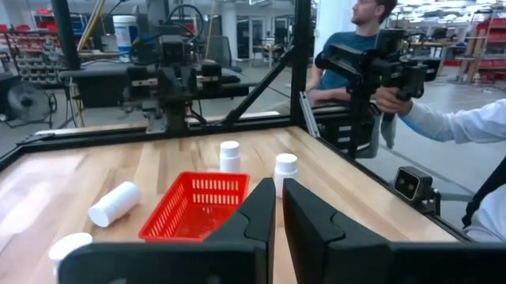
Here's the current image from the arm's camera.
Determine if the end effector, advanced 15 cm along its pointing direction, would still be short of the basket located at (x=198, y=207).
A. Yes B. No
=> A
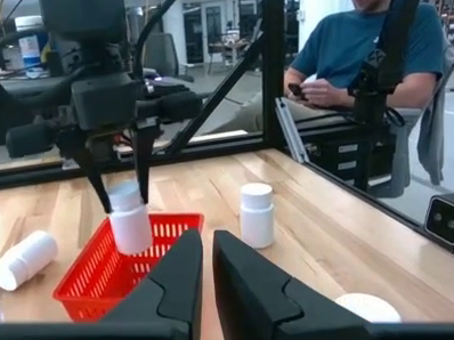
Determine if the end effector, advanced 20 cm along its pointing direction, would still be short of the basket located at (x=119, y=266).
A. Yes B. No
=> A
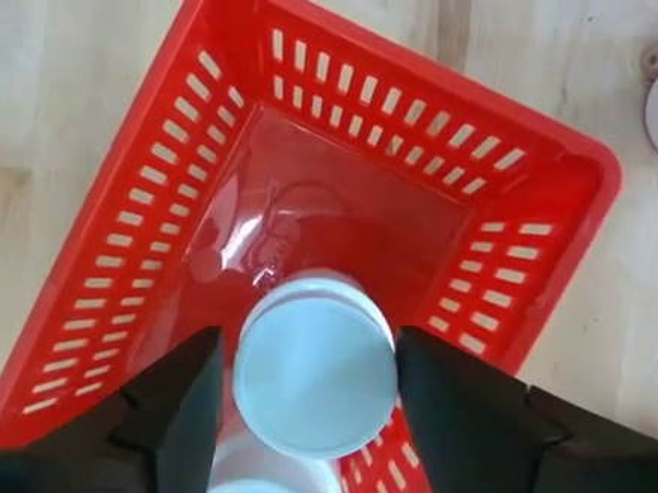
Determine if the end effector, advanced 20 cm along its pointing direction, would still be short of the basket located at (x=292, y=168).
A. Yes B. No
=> B
